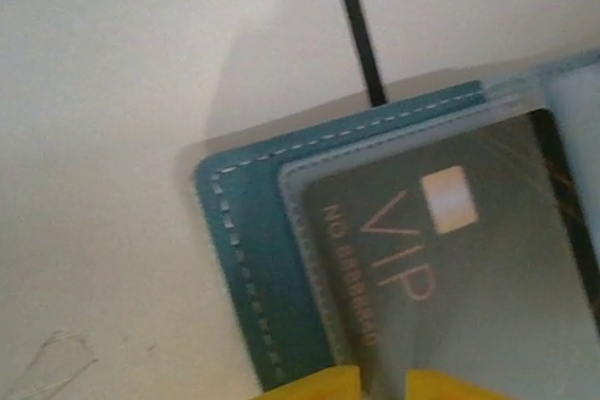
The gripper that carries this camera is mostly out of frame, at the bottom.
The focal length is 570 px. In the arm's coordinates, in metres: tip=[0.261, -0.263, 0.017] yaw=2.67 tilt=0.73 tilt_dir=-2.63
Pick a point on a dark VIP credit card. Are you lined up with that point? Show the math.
Dark VIP credit card: pixel (448, 259)
Going straight down, the gripper lands at: (372, 393)
Offset right in the image: about 0.015 m
Offset up in the image: about 0.022 m
Image right, in the arm's axes = (cos(yaw), sin(yaw)) = (cos(2.67), sin(2.67)) = (-0.891, 0.454)
Image up, in the arm's axes = (-sin(yaw), cos(yaw)) = (-0.454, -0.891)
Move = offset right * image right + offset up * image up = 0.015 * (-0.891, 0.454) + 0.022 * (-0.454, -0.891) = (-0.023, -0.013) m
Target = tip + move = (0.261, -0.263) + (-0.023, -0.013) = (0.238, -0.276) m
Distance to move = sqrt((-0.023)^2 + (-0.013)^2) = 0.026 m
Lined up (within 0.02 m)? 0.026 >= 0.02, so no
